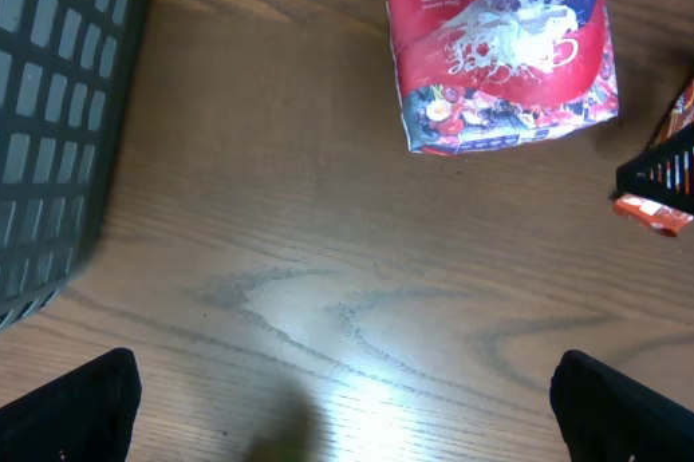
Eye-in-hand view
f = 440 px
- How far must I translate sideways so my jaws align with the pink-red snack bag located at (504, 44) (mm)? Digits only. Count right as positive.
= 99
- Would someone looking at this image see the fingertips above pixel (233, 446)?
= yes
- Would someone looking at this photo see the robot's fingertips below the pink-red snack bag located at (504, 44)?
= yes
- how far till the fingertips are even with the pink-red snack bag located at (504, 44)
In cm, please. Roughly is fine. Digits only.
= 21
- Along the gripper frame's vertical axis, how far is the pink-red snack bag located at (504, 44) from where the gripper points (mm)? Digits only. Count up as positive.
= 53
